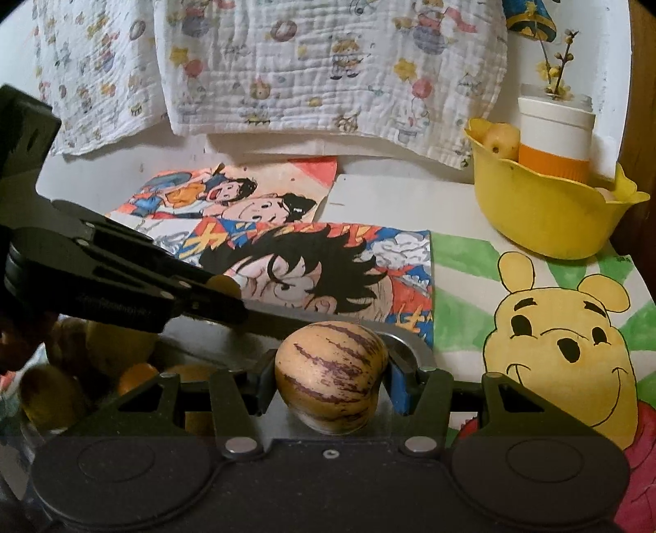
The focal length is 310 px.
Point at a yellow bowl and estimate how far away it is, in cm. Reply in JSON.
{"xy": [545, 217], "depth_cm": 21.6}
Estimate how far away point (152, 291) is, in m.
0.12
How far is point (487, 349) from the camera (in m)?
0.19
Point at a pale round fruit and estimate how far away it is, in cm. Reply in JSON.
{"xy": [501, 140], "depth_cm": 26.7}
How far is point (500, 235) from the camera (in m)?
0.30
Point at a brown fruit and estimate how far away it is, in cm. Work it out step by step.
Pixel: (224, 284)
Endpoints: (210, 278), (241, 291)
Size in pixels = √((241 - 210)² + (291 - 278)²) = 34 px
Actual size ≈ 2.2 cm
Depth = focal length × actual size / size in pixels = 310 × 2.2 / 34 = 20.1 cm
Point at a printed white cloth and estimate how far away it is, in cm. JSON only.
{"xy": [328, 70], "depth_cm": 32.0}
